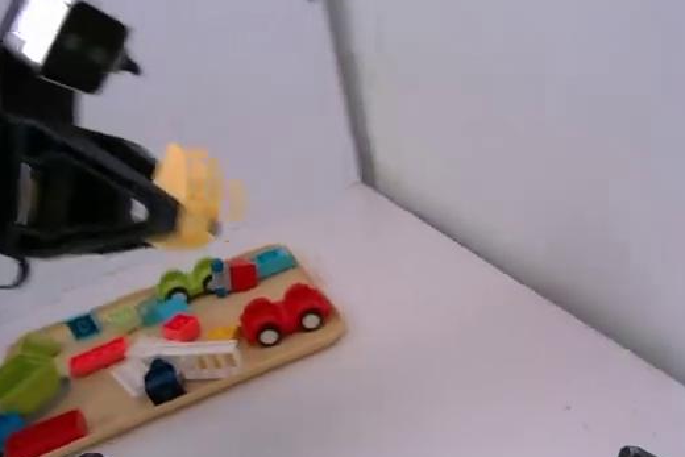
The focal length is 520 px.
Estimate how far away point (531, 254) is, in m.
0.583
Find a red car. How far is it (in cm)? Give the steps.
Location: (304, 310)
Edge pixels: (242, 330), (326, 298)
Size in the image = sqrt((326 - 242)**2 + (330 - 298)**2) = 90 px
Real size ~ 9.7 cm
Distance from the camera = focal length * real size / size in the image = 520 * 9.7 / 90 = 56.0 cm
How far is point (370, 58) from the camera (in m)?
0.792
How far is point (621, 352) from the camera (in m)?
0.463
